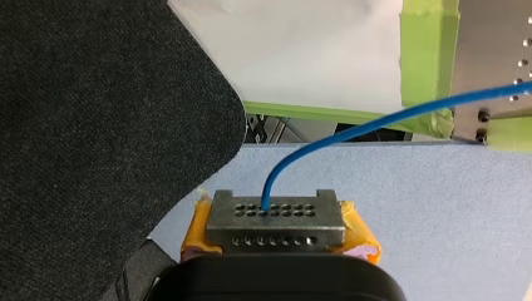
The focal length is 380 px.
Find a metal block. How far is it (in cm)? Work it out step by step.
Pixel: (300, 228)
Endpoints: (207, 221), (341, 221)
Span in the image = 341 - 207 = 134 px
True span: about 4.0 cm
Depth = focal length * true span / span in the image = 380 * 4.0 / 134 = 11.3 cm
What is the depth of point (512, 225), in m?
0.467
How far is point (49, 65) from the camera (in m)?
0.357
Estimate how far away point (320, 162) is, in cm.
45.6
